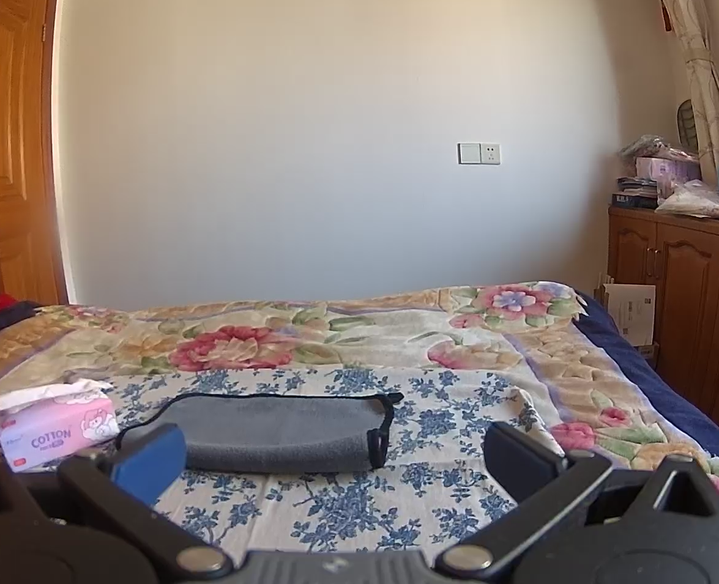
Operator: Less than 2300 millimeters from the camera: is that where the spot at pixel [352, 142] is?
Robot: Yes
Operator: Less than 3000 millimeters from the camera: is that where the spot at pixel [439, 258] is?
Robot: Yes
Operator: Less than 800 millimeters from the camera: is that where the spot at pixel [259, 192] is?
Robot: No
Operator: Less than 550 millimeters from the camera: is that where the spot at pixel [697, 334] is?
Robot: No
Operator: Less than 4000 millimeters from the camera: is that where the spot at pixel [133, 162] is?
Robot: Yes
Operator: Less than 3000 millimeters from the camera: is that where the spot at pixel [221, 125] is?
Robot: Yes
